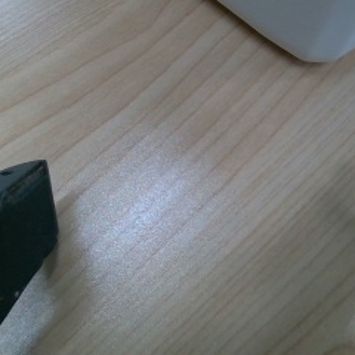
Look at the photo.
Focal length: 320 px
Which is further off, the surface at (216,231) or the surface at (275,47)? Answer: The surface at (275,47).
Where along the depth axis is the surface at (169,142), counting from the camera? Answer: 4.4 inches.
Distance of the box located at (323,29) relative to the surface at (210,76)? Answer: 1.6 inches.
Can you measure the surface at (169,142) to the surface at (275,47)? Answer: 2.4 inches.
From where the camera stands, is the box located at (323,29) or the surface at (93,65) closer? Answer: The box located at (323,29).
What's the range from the camera to the surface at (320,73)? Answer: 4.8 inches.
So how far away from us is the surface at (210,76) in this picture? Answer: 4.8 inches.
